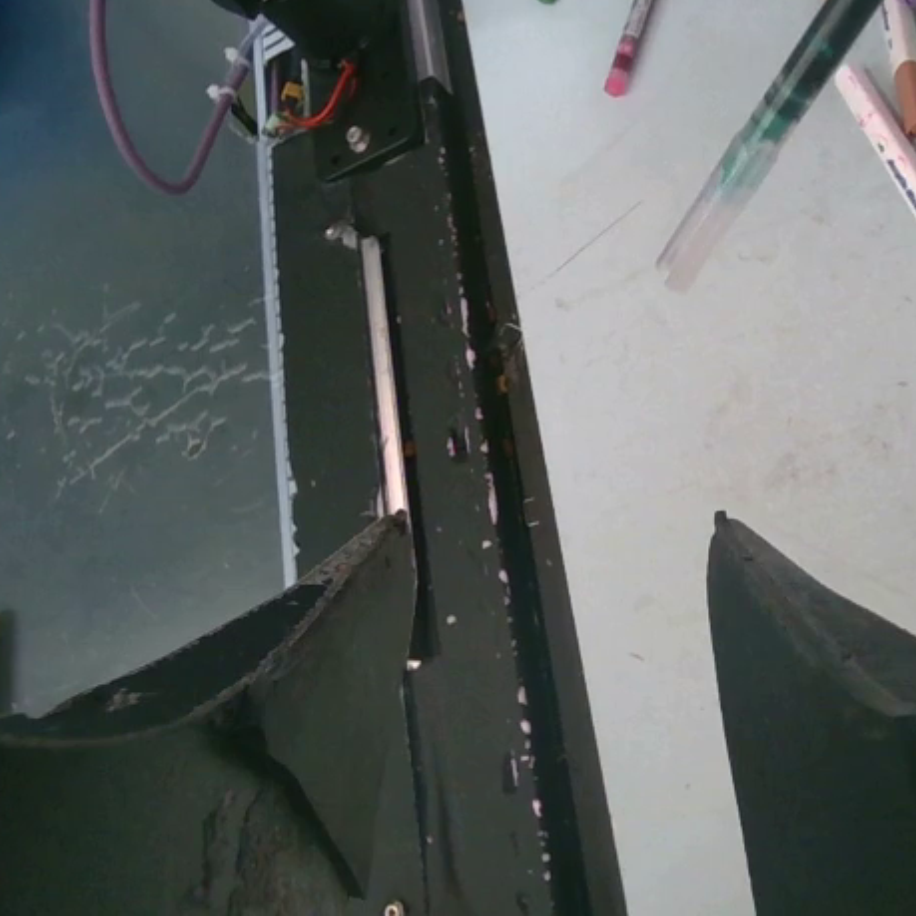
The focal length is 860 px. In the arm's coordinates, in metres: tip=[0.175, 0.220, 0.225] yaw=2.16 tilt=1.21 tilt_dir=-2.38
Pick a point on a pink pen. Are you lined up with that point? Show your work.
Pink pen: pixel (615, 86)
Going straight down, the gripper lands at: (794, 615)
Error right in the picture ≈ -0.066 m
Error up in the picture ≈ 0.259 m
Picture right, in the arm's axes = (cos(yaw), sin(yaw)) = (cos(2.16), sin(2.16)) = (-0.556, 0.831)
Picture up, in the arm's axes = (-sin(yaw), cos(yaw)) = (-0.831, -0.556)
Move = error right × picture right + error up × picture up = -0.066 × (-0.556, 0.831) + 0.259 × (-0.831, -0.556) = (-0.179, -0.199) m
Goal = tip + move = (0.175, 0.220) + (-0.179, -0.199) = (-0.004, 0.021) m
Length of the move = √((-0.179)² + (-0.199)²) = 0.268 m
Lined up (within 0.02 m)? 0.268 ≥ 0.02, so no
